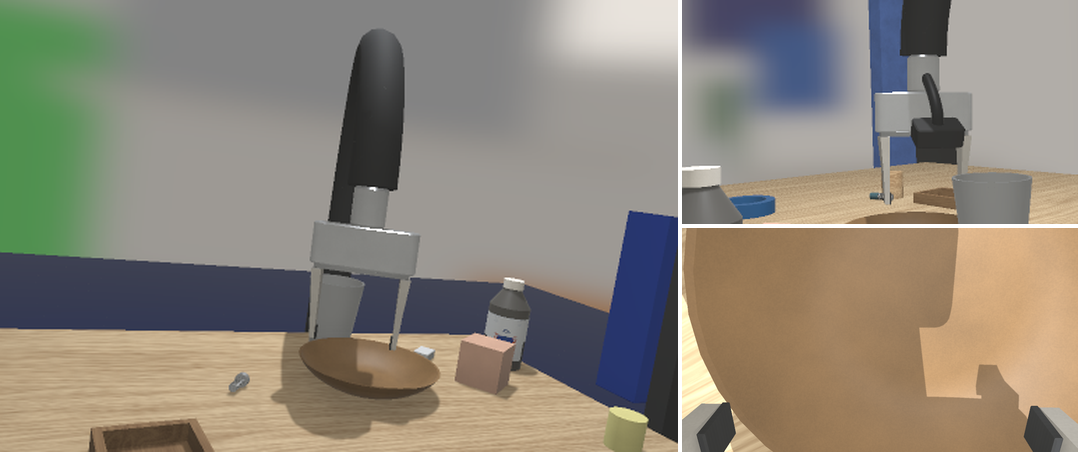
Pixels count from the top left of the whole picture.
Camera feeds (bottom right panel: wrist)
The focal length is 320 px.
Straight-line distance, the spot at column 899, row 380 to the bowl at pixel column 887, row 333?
~25 mm

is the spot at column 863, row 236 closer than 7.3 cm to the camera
No

